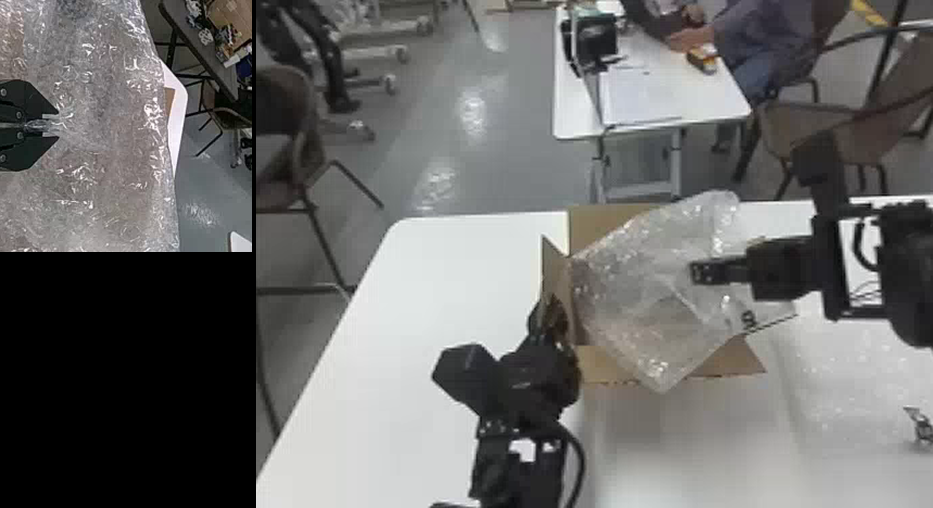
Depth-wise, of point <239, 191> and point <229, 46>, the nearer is point <229, 46>.
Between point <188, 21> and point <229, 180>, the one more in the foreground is point <188, 21>.
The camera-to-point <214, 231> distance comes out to 2.06 meters.
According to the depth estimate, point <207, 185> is 2.26 meters from the camera.
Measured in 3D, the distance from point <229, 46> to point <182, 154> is 1.08 meters.
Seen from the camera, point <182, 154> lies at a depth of 2.18 meters.
